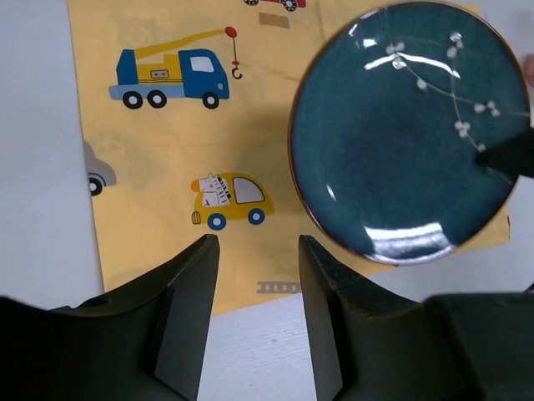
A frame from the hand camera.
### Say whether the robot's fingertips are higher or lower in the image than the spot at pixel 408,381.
higher

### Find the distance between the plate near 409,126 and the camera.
~27.7 centimetres

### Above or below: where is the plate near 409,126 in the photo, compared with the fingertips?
above

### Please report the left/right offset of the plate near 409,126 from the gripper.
right 12.6 centimetres

